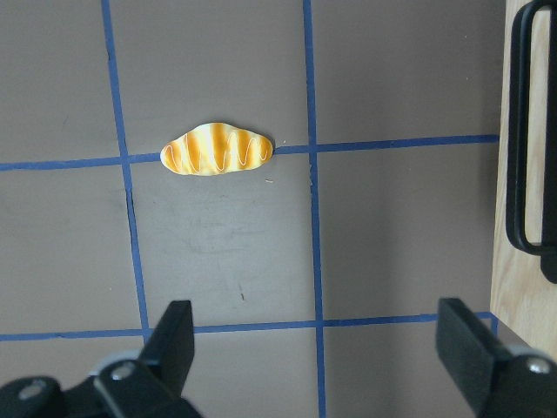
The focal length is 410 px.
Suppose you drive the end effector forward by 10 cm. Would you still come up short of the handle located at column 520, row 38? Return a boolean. True
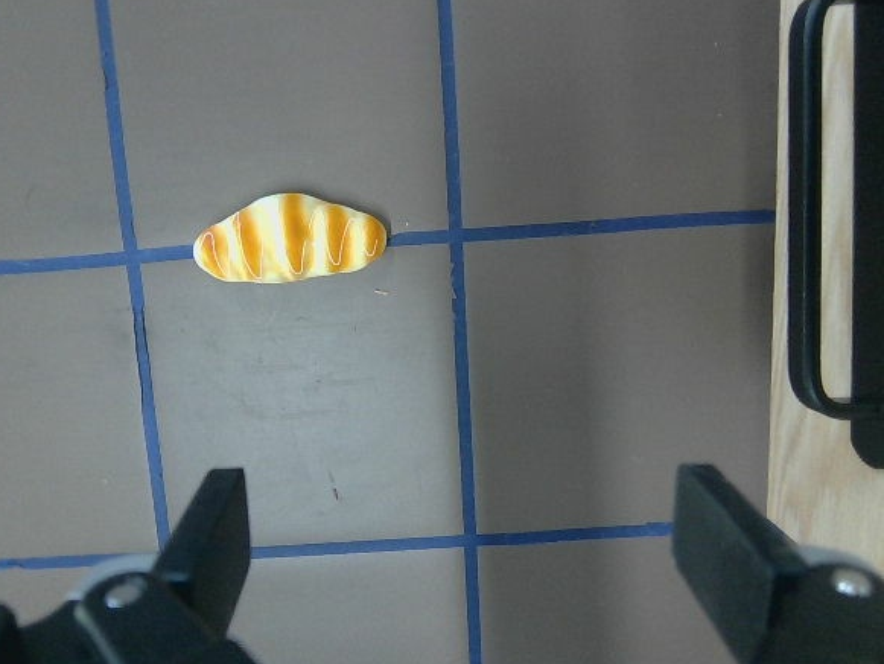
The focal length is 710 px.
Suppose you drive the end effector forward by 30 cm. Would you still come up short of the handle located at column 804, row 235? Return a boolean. False
